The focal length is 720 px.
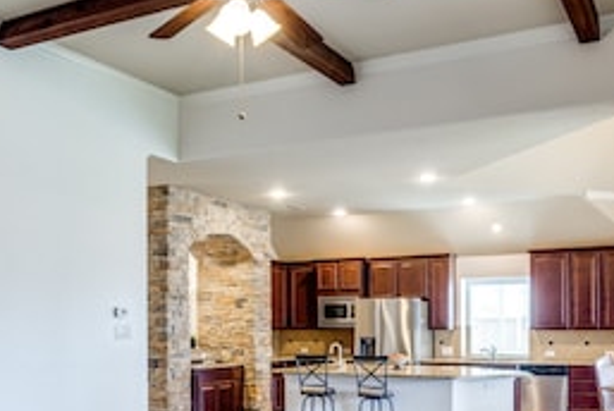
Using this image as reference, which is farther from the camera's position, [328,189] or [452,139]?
[328,189]

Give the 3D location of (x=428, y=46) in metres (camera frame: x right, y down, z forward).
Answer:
(0.88, -1.11, 5.50)

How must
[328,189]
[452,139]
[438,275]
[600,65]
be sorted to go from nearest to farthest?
[600,65] → [452,139] → [328,189] → [438,275]

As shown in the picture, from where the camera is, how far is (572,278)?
30.5 feet

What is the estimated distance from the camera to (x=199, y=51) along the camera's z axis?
5574 millimetres

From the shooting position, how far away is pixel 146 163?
257 inches

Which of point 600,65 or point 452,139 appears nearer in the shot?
point 600,65

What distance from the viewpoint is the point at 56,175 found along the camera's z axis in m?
5.34

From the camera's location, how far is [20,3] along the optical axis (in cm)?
474

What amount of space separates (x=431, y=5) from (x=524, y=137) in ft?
5.34

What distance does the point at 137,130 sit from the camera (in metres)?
6.19

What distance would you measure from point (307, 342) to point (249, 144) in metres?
5.41

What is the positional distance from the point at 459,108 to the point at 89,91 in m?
2.80

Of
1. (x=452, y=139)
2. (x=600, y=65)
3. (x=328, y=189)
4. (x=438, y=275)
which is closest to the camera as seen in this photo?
(x=600, y=65)

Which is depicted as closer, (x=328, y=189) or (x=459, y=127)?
(x=459, y=127)

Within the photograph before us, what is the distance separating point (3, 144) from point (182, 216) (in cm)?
304

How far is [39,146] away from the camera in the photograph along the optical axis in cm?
524

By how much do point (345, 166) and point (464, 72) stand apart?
1730mm

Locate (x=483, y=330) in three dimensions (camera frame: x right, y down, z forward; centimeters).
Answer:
(250, 180, 1008)

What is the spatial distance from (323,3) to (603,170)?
4061 mm

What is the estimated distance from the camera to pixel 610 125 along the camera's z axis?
6.54 meters

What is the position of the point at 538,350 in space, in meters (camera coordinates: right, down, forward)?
(3.12, 1.97, 9.55)

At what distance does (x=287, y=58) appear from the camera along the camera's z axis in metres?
5.77
